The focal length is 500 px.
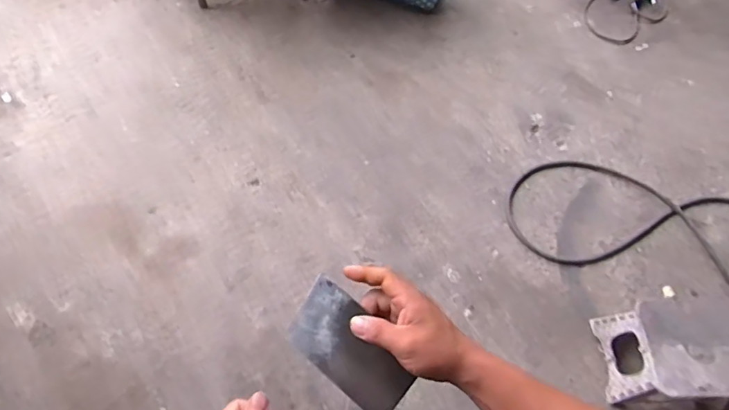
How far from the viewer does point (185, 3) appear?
6.653ft

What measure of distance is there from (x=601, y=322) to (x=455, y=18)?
4.388 ft

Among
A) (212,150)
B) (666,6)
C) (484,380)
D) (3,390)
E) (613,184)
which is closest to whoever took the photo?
(484,380)

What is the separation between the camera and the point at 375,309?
0.51 m

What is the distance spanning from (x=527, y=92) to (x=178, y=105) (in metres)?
1.34

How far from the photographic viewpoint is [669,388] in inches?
50.51

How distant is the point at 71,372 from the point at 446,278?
1.12 m

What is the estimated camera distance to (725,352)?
4.427 ft

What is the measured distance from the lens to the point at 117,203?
158.2 centimetres

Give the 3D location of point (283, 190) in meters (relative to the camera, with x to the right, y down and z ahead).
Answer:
(-0.271, -0.047, 1.659)

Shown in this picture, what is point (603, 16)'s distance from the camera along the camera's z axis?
224.9 cm

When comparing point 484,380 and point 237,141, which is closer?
point 484,380

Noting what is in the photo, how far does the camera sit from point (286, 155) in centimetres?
173.5

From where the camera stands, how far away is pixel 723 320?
4.546 ft

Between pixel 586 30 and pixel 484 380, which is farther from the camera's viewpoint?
pixel 586 30

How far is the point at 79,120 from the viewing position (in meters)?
1.71

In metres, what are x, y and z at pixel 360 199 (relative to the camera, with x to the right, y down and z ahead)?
(-0.016, -0.019, 1.657)

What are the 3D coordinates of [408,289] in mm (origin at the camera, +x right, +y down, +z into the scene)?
(42, 83, 495)

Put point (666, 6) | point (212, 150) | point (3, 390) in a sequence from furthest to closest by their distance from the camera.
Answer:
point (666, 6), point (212, 150), point (3, 390)

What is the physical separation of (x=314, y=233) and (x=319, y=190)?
0.491ft

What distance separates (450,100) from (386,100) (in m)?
0.24

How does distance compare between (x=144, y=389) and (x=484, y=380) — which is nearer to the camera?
(x=484, y=380)

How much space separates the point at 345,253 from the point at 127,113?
2.972 feet
